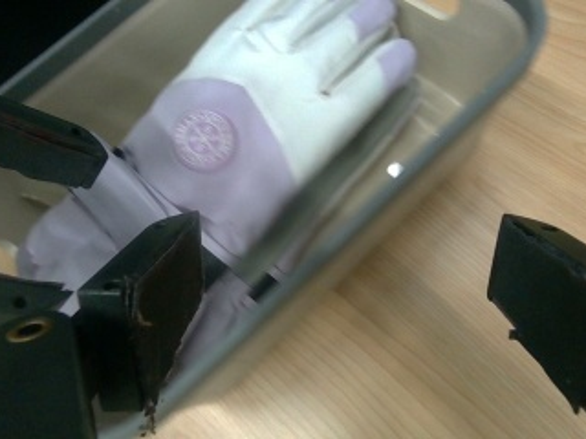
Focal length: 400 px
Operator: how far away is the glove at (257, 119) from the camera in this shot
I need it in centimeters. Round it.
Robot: 19 centimeters
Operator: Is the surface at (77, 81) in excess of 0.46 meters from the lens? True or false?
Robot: False
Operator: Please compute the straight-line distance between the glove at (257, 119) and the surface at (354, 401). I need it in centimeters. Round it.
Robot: 15 centimeters
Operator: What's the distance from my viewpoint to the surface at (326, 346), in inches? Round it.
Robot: 9 inches
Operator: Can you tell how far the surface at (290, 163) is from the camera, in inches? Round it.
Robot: 7 inches
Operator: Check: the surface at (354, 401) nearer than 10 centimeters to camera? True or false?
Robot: False
